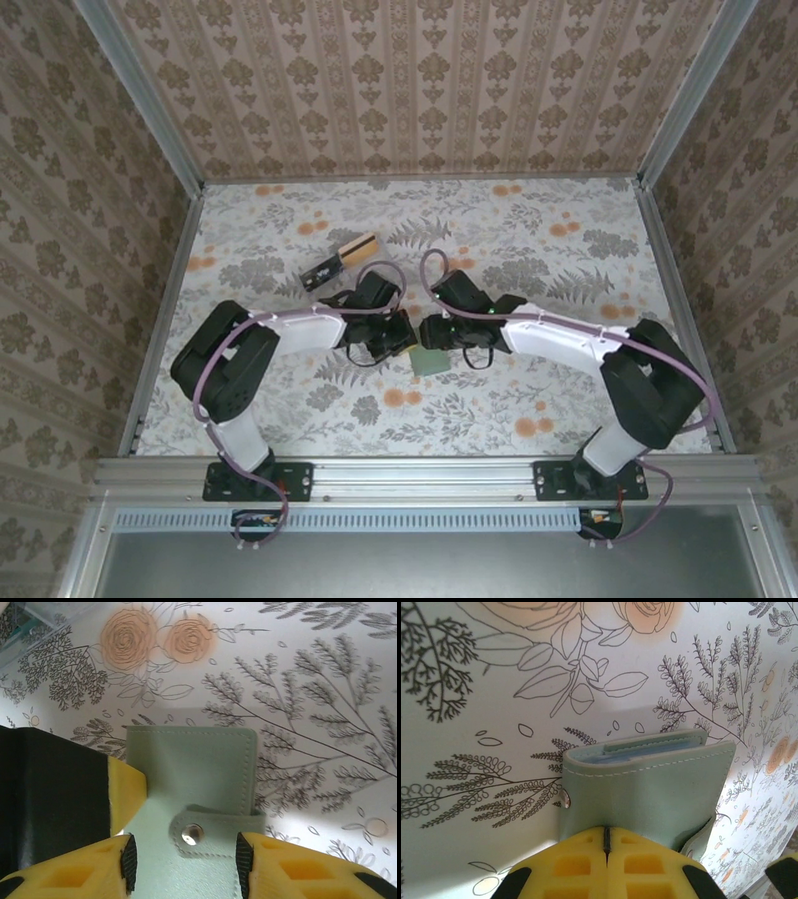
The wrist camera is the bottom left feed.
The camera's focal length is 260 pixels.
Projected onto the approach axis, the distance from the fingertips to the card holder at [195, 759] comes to 1.9 inches.
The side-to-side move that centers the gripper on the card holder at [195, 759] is 0.2 inches right.
